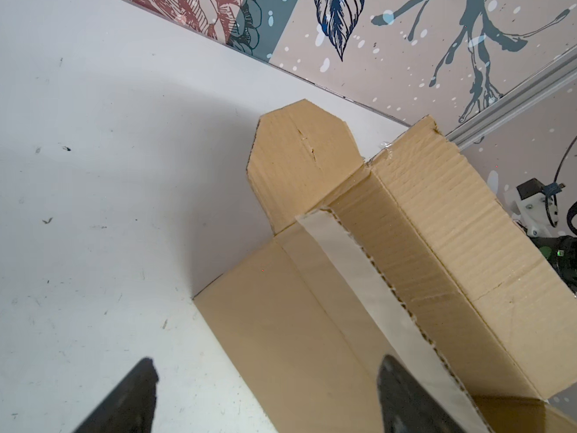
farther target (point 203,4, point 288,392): Point 203,4.
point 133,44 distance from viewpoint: 37.8 cm.
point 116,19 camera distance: 37.8 cm.
